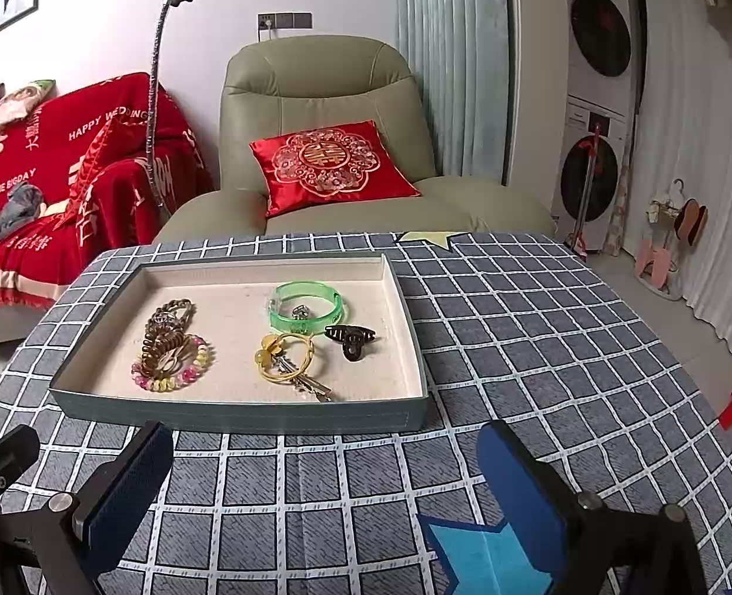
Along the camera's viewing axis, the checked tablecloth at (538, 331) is 34.1 cm out.
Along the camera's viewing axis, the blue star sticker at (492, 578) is 14.8 cm out.
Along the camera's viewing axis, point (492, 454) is 9.1 cm out.
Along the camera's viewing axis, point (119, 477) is 6.3 cm out.
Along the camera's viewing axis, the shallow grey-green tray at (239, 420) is 21.6 cm out.
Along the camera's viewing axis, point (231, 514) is 17.5 cm out.
